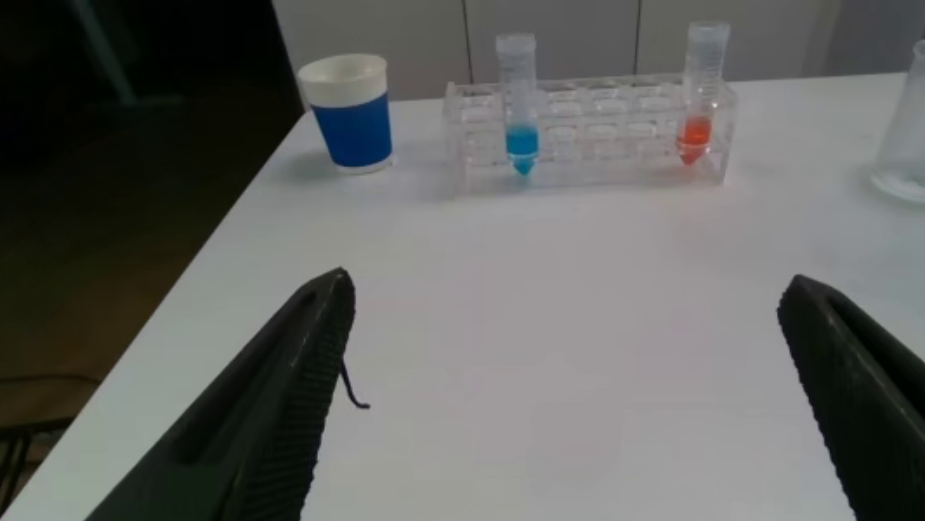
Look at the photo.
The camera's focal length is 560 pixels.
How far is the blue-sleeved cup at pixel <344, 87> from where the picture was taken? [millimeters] 477 millimeters
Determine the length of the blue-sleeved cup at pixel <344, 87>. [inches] 4.2 inches
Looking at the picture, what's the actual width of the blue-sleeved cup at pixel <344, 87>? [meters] 0.063 meters
